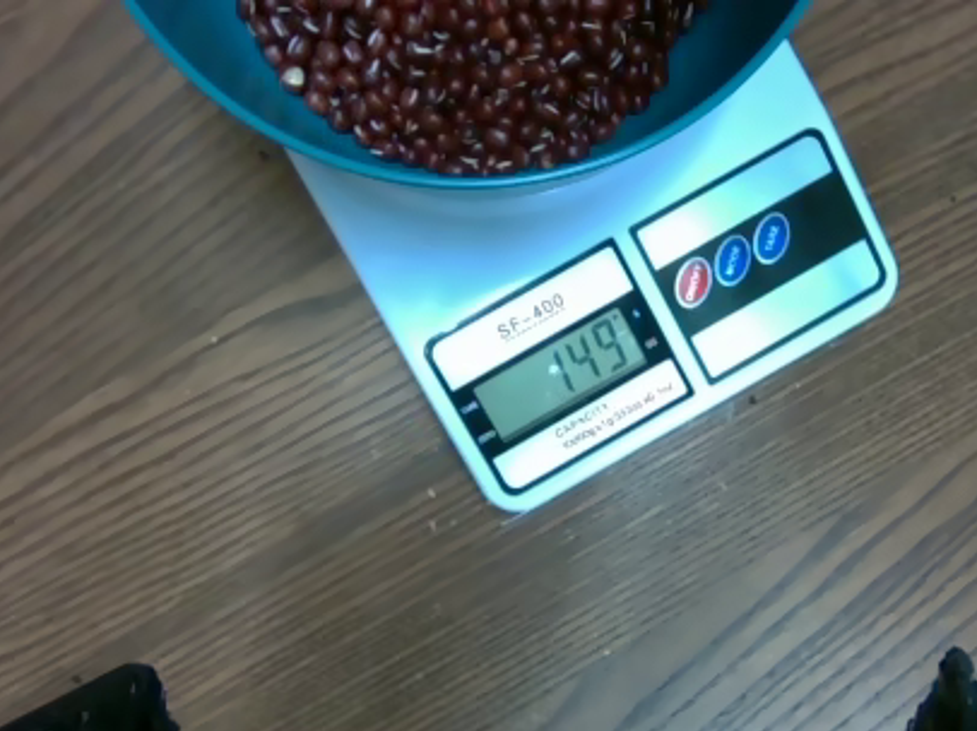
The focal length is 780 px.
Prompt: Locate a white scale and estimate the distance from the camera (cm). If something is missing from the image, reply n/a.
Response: [386, 253], 23.6 centimetres

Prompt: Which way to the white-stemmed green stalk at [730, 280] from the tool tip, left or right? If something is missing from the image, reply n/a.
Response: n/a

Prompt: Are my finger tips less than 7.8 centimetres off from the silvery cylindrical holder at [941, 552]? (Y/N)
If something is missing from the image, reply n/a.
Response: n/a

